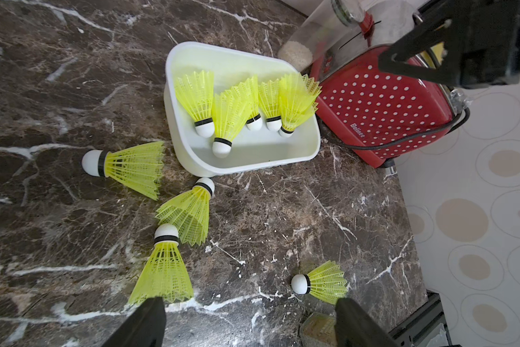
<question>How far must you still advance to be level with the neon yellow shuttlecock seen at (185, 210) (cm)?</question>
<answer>About 14.5 cm.</answer>
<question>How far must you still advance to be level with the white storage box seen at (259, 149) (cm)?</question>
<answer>About 30.8 cm.</answer>
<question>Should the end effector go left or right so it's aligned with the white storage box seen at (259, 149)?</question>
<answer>Right, as far as I can tell.</answer>
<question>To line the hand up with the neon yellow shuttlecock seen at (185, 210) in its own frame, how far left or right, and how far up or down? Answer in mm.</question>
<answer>You'd move 69 mm to the left and 53 mm down.</answer>
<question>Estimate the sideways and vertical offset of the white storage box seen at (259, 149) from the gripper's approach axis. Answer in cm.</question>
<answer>Aligning the claw with the white storage box seen at (259, 149) in the gripper's frame takes 1.9 cm to the right and 4.7 cm down.</answer>
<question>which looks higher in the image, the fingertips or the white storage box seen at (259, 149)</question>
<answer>In the image, the white storage box seen at (259, 149) appears higher than the fingertips.</answer>
